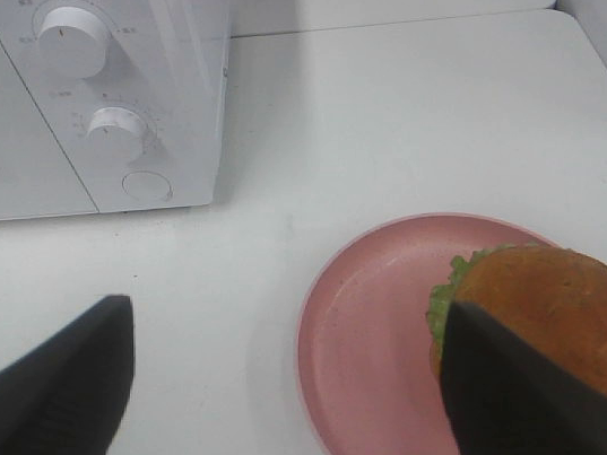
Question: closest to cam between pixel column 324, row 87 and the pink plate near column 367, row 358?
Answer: The pink plate near column 367, row 358

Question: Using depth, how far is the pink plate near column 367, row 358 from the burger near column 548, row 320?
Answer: Around 5 inches

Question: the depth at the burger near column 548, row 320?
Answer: Around 11 inches

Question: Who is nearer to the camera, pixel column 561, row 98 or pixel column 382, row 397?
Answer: Pixel column 382, row 397

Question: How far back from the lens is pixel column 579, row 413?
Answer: Around 3 inches

